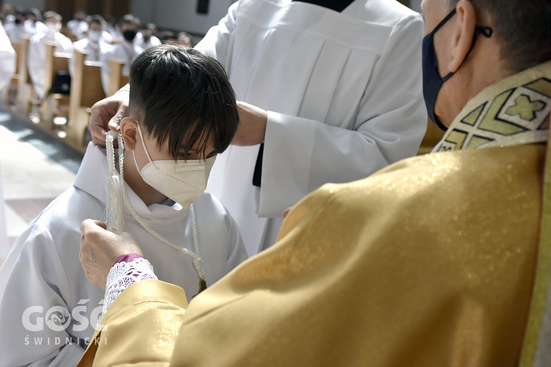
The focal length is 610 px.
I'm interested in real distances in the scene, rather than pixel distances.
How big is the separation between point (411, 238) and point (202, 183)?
957 mm

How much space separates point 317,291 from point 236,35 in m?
1.56

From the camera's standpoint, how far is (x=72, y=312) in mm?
1519

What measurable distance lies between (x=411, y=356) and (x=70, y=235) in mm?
1047

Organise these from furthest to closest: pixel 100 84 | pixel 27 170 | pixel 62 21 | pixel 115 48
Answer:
pixel 62 21
pixel 115 48
pixel 100 84
pixel 27 170

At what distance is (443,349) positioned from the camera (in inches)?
27.9

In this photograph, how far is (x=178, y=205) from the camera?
1.76m

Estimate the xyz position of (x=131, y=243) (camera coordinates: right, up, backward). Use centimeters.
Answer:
(-32, -13, -134)

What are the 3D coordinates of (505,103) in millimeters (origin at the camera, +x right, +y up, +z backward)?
(301, 104, -798)

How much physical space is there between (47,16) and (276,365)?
457 inches

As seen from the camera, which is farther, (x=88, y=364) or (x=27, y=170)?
(x=27, y=170)

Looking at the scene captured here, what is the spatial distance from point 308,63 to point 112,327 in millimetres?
1296

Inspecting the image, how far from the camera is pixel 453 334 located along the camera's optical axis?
0.70 metres

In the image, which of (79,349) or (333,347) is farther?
(79,349)

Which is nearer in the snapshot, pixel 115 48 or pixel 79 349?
pixel 79 349

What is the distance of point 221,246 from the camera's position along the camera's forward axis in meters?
1.77

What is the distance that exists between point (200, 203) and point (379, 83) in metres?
0.70

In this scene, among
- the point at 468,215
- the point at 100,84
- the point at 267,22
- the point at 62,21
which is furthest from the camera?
the point at 62,21

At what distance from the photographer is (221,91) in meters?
1.57

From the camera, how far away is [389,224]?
0.71 metres

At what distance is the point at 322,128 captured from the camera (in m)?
1.91

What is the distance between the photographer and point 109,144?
1591 millimetres

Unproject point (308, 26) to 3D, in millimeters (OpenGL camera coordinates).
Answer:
(110, 531, -2059)
